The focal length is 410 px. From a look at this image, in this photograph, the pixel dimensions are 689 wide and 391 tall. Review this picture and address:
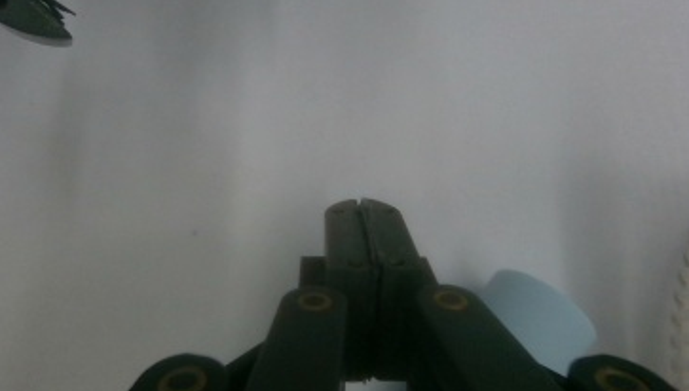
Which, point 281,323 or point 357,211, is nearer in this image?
point 281,323

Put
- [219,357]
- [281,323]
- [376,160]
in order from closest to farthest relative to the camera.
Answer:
[281,323], [219,357], [376,160]

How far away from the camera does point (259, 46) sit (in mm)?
150

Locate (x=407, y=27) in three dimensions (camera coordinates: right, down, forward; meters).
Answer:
(0.024, -0.066, 0.165)

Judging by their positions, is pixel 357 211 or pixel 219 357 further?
pixel 219 357

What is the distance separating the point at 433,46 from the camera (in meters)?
0.165

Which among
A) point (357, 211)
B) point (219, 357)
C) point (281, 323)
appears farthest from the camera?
point (219, 357)

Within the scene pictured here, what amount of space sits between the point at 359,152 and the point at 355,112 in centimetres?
1.5

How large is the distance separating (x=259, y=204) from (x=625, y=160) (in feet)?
0.477

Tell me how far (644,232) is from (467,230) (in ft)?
0.239

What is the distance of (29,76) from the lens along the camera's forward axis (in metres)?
0.130

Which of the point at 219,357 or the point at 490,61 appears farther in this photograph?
the point at 490,61

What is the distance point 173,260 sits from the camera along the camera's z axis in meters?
0.126

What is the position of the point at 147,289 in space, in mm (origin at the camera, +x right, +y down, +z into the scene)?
(-61, 29, 122)

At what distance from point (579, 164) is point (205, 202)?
141 millimetres

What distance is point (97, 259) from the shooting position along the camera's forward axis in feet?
0.398

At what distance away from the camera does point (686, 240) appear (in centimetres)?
16.7

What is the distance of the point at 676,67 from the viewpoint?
0.188 metres

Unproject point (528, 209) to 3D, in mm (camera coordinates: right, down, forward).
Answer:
(68, 5, 156)

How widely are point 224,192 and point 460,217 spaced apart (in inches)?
3.25

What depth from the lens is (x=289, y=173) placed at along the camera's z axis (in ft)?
0.461

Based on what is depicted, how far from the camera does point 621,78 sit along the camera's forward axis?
180 millimetres
